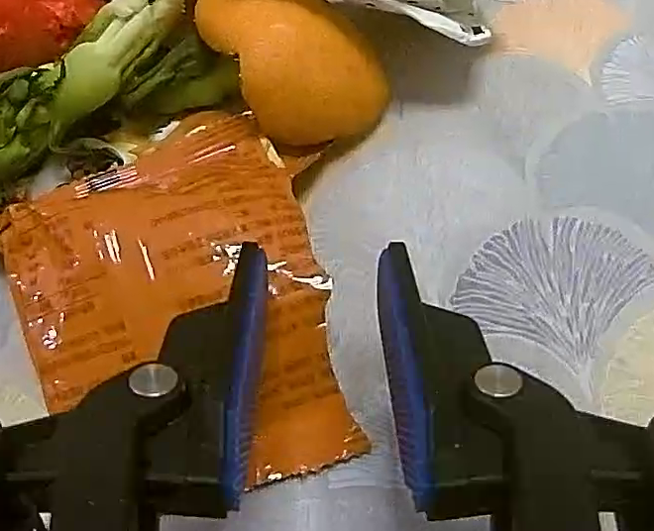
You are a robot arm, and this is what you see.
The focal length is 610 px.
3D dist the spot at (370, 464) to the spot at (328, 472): 1.0 cm
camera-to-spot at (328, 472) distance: 14.0 cm
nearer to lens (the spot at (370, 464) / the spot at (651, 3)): the spot at (370, 464)
